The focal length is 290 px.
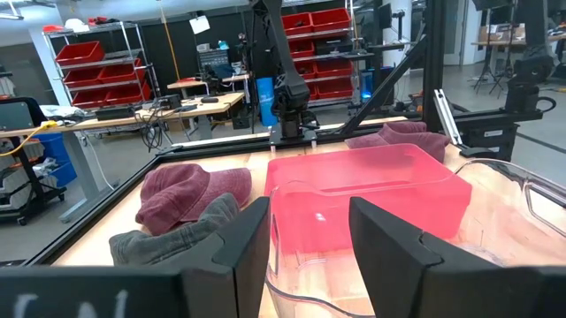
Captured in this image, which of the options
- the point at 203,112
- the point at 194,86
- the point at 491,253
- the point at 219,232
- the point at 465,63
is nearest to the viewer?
the point at 219,232

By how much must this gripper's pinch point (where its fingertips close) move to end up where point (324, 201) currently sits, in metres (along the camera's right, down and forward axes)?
(0.037, 0.030, 0.238)

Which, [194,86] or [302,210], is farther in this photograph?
[194,86]

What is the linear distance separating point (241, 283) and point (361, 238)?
0.145 ft

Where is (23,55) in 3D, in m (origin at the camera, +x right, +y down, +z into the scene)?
(-3.196, -1.298, 3.459)

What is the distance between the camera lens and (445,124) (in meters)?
0.707

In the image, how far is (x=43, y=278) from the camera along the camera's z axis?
35 millimetres

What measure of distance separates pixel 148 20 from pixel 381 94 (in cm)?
367.9

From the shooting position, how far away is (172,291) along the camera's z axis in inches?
1.39

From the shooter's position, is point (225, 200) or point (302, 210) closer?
point (302, 210)

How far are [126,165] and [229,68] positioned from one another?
1.522 m

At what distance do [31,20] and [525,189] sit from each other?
15.974ft

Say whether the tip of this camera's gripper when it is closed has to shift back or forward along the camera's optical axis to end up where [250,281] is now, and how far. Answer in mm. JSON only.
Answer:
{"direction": "back", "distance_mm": 37}

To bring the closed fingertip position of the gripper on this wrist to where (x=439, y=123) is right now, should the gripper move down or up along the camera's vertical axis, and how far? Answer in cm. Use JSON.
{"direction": "up", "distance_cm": 12.0}

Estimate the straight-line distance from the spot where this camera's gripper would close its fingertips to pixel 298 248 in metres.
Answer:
0.280

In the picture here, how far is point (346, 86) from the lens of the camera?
11.180ft

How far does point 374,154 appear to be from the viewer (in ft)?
1.532

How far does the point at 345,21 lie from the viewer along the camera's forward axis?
3.157 m

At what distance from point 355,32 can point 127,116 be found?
8.152 feet

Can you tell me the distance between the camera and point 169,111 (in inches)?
79.00

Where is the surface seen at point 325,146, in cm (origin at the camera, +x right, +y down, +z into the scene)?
(10.8, -4.1, 77.0)

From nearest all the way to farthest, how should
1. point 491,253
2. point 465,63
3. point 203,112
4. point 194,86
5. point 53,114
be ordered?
point 491,253 < point 203,112 < point 53,114 < point 194,86 < point 465,63

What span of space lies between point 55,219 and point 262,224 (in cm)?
326.4

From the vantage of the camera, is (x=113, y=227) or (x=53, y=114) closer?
(x=113, y=227)

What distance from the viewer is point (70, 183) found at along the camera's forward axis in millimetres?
3314

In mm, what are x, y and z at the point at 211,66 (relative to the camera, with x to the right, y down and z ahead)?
(-809, -1043, 3136)

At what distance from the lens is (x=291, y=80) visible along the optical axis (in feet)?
2.307
